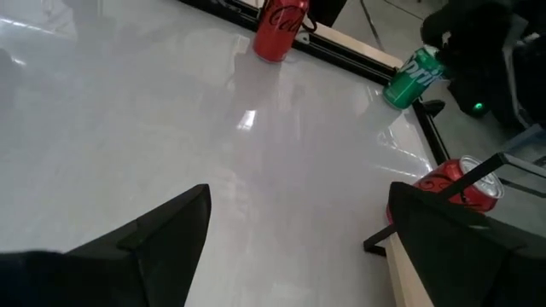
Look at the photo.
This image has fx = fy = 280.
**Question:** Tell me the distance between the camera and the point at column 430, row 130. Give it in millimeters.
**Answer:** 566

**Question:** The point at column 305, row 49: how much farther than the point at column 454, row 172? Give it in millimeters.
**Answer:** 282

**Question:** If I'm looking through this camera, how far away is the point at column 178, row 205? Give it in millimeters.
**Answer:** 84

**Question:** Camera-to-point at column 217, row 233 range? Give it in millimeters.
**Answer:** 279

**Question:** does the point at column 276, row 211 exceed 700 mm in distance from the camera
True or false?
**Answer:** False

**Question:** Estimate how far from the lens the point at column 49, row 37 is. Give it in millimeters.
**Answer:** 349

